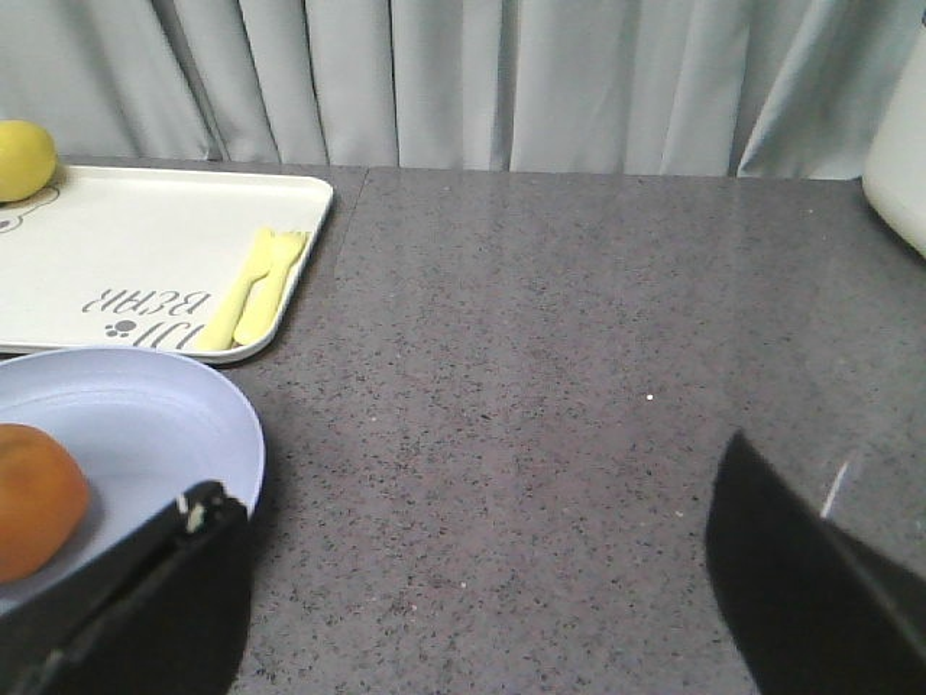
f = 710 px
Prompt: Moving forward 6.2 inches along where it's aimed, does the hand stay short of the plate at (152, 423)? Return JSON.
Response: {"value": true}

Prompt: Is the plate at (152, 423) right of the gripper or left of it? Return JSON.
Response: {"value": "left"}

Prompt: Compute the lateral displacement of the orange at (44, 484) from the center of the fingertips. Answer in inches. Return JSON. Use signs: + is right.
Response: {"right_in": -7.6}

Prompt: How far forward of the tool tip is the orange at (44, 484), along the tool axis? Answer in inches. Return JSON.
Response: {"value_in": 7.2}

